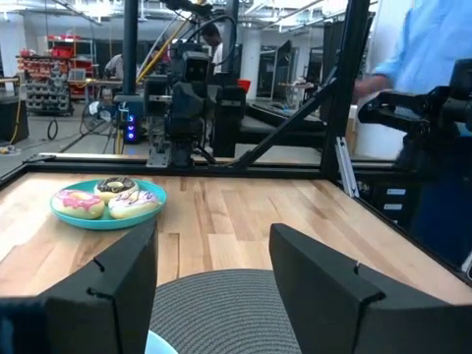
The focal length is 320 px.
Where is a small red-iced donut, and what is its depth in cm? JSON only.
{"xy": [79, 205], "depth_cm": 45.4}
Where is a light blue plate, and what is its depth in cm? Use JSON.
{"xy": [104, 222], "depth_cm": 43.2}
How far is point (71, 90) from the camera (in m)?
4.329
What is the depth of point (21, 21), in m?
4.089
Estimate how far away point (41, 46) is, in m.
4.244
